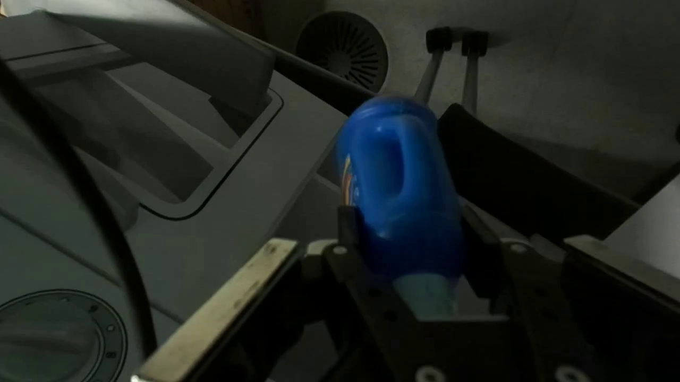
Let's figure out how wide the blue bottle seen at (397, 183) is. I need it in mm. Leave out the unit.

39

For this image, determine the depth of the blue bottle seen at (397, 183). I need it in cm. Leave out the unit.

15.5

